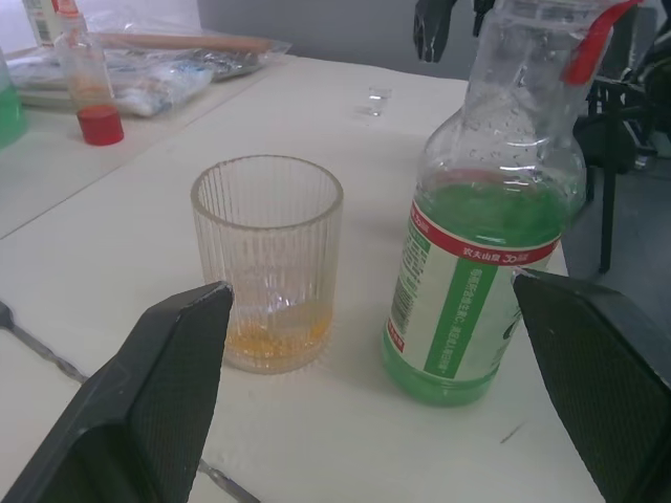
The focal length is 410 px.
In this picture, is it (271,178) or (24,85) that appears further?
(24,85)

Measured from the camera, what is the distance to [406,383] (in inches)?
8.11

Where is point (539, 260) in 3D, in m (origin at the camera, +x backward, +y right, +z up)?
(-0.159, 0.079, -0.003)

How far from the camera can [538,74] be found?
0.132 metres

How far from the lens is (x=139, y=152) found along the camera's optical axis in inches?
16.02

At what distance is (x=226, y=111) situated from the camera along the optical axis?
0.502 m

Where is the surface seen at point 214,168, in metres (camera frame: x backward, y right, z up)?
(-0.195, -0.057, 0.039)

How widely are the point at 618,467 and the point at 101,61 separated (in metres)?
0.471

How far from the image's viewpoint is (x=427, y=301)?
175 millimetres

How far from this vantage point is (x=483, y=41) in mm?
132

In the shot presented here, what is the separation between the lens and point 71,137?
0.423 m

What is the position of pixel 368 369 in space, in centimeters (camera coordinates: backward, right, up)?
(-21.9, 1.7, -6.2)

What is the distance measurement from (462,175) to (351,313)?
12.7 cm

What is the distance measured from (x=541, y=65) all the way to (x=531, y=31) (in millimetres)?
11

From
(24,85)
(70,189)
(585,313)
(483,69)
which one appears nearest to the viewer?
(585,313)

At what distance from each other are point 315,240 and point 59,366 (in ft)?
0.494

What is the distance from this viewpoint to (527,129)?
143 mm

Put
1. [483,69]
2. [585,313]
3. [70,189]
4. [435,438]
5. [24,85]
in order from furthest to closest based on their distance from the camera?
[24,85] → [70,189] → [435,438] → [483,69] → [585,313]

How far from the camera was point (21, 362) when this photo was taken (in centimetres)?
21.2

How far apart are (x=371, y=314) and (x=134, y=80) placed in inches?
15.54

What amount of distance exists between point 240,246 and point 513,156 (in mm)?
110

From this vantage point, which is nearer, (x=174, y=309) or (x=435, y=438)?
(x=174, y=309)

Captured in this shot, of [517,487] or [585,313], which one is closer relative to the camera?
[585,313]
